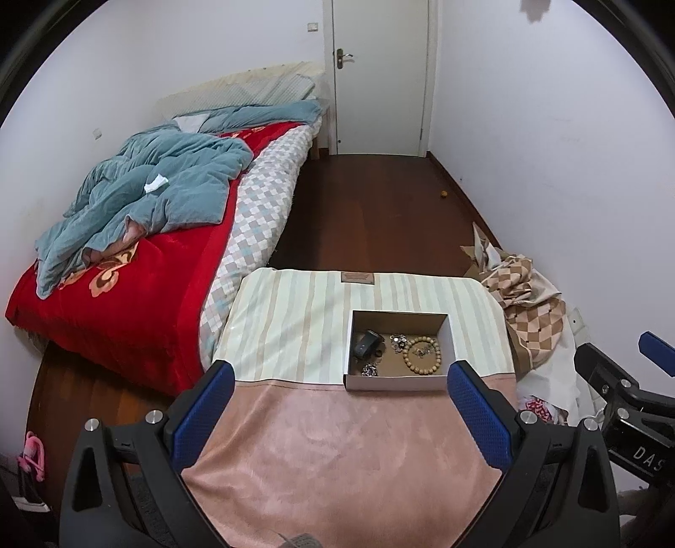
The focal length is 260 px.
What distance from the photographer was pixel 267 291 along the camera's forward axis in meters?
0.566

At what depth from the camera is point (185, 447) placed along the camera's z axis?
62mm

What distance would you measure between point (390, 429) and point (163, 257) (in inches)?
26.31

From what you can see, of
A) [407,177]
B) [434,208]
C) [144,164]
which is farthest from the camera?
[407,177]

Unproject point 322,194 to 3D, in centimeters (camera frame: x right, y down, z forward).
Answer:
(-12.0, -64.0, 173.4)

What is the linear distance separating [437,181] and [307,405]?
202.7 cm

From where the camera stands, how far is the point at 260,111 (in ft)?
5.052

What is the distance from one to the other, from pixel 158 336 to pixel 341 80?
227.2cm

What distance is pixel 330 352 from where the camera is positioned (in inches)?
18.50

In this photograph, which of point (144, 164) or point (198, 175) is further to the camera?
point (144, 164)

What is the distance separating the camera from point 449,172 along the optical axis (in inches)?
72.57

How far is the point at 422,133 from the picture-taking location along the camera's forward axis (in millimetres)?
2069

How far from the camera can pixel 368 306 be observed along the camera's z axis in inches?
21.17

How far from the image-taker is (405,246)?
135.9cm

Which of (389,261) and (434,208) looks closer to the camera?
(389,261)

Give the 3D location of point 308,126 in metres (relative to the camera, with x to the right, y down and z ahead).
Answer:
(-0.204, -1.049, 1.460)

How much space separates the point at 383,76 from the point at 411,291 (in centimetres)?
212.2

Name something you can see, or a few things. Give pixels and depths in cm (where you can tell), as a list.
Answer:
- rumpled blue-grey quilt (160, 198): 64.8 cm
- tan checkered cloth (527, 295): 75.5 cm
- bed (127, 295): 48.9 cm
- closed white door (380, 76): 165.4 cm
- white wall (549, 148)
